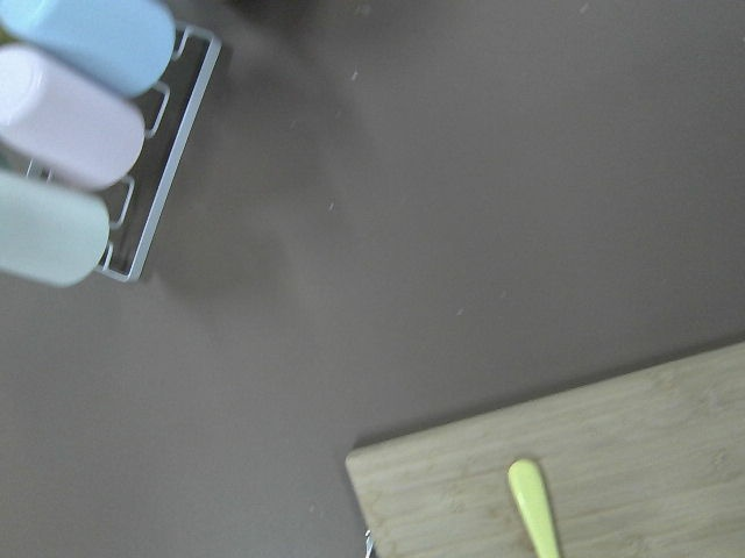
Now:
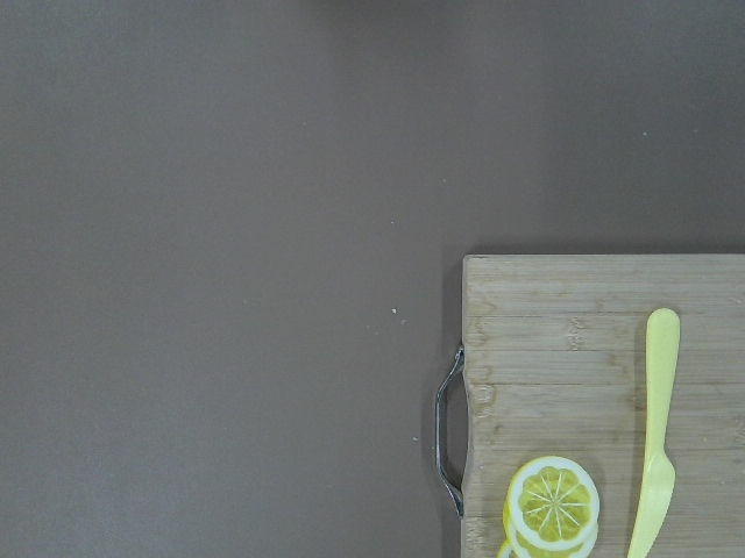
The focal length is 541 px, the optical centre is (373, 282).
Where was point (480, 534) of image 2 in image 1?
out of view
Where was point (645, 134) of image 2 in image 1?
[462, 308]
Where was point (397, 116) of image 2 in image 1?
[266, 359]
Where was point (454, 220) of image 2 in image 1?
[334, 425]
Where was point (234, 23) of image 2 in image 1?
[137, 330]
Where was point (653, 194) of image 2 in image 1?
[487, 355]
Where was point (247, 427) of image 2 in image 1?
out of view
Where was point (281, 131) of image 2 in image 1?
[190, 397]
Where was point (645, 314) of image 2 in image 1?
[506, 468]
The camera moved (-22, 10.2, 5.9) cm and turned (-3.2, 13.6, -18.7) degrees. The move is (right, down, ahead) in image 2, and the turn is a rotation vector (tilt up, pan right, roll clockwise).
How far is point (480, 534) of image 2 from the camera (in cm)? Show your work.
Same point in image 1: out of view, so can't triangulate
Estimated depth ≈ 35.5 cm
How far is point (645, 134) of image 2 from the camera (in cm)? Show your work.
Same point in image 1: (462, 308)
Lens distortion: small
With the camera's turn undone = (462, 308) rotated by (3.2, -13.6, 18.7) degrees = (327, 284)
Disparity in x = 327 - 645 = -318 px
Pixels from centre = 327 - 373 = -46 px
Depth = (focal length * move right - pixels from centre * move ahead) / disparity = (541 * (-22) - (-46) * 5.9) / (-318) = (-11902 - (-271.4)) / (-318) = -11630.6 / (-318) = 36.6 cm
